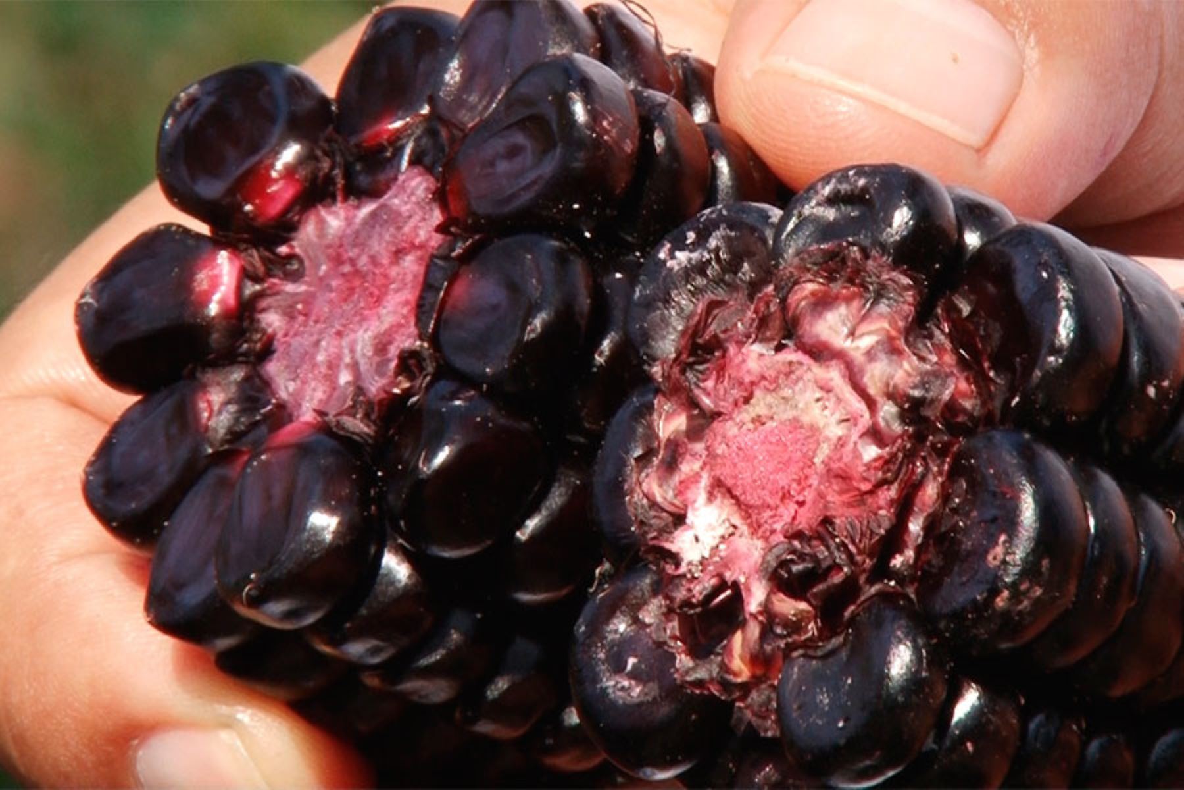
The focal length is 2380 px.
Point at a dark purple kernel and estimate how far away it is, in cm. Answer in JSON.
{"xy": [1003, 544], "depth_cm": 13.0}
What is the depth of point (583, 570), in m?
0.151
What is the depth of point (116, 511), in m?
0.157
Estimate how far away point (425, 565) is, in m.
0.150
